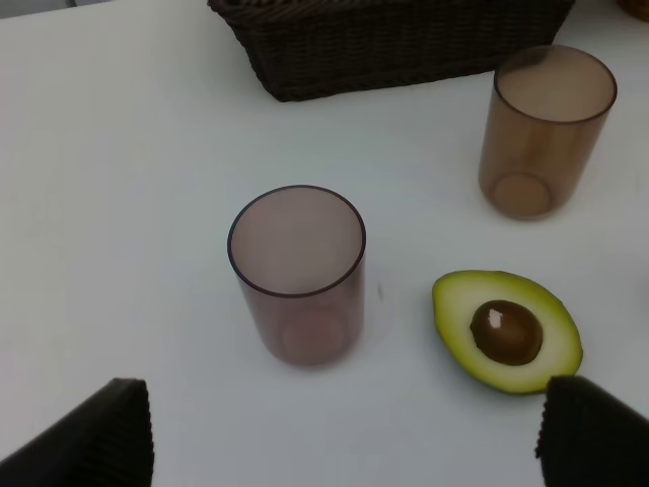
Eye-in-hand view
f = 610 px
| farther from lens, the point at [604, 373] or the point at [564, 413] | The point at [604, 373]. |
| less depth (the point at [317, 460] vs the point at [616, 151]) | The point at [317, 460]. |
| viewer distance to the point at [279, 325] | 33.3 centimeters. |
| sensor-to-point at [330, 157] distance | 48.4 centimeters. |
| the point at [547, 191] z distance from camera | 40.4 centimeters. |
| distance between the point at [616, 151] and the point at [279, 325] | 30.2 centimeters. |
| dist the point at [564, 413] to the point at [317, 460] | 26.7 centimeters. |
